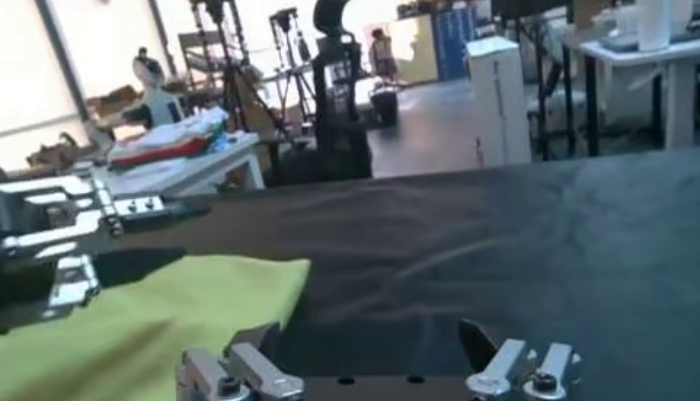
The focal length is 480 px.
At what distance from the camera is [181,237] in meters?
0.626

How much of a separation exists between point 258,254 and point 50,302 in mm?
262

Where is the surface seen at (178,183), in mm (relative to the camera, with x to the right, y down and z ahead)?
(-388, -37, 1085)

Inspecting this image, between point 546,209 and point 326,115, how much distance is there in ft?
5.285

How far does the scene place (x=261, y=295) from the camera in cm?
37.5

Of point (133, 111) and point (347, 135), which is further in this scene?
point (133, 111)

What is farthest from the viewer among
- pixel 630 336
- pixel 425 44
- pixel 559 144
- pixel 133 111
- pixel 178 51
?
pixel 425 44

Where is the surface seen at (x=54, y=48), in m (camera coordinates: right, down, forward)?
(-2.347, -1.206, 3.820)

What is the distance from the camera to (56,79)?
12.516ft

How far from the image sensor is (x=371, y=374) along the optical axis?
0.302 metres

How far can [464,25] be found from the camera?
6453 millimetres

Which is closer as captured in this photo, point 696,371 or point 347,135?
point 696,371

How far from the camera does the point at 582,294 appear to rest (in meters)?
0.336

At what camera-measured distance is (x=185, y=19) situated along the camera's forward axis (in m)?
5.147

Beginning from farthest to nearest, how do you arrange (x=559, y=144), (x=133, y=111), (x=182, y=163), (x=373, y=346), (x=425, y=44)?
1. (x=425, y=44)
2. (x=559, y=144)
3. (x=133, y=111)
4. (x=182, y=163)
5. (x=373, y=346)

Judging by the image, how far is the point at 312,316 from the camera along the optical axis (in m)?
0.382

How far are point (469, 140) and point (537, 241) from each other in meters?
3.660

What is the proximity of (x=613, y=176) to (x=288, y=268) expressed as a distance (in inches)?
14.39

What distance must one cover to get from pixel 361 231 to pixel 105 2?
4715mm

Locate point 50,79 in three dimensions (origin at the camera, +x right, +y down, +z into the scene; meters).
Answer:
(-2.361, -0.955, 3.778)

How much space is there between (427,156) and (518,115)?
260.4 cm

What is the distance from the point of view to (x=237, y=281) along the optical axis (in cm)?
40.1

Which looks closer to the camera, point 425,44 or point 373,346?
point 373,346
